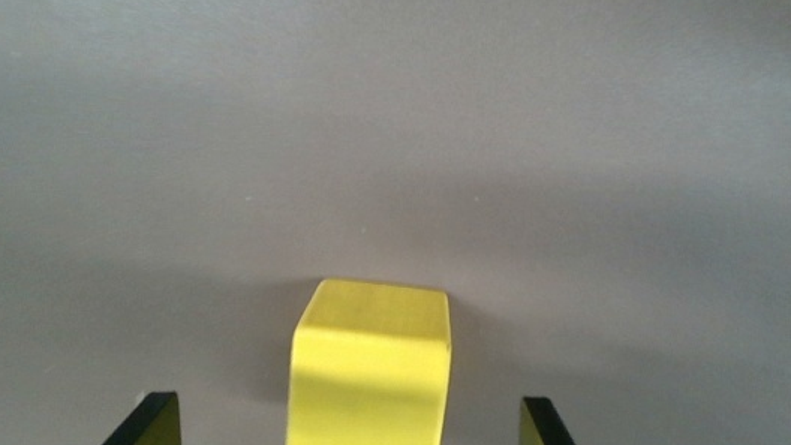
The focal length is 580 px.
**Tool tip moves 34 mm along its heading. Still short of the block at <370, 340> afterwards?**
no

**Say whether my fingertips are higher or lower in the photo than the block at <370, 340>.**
lower

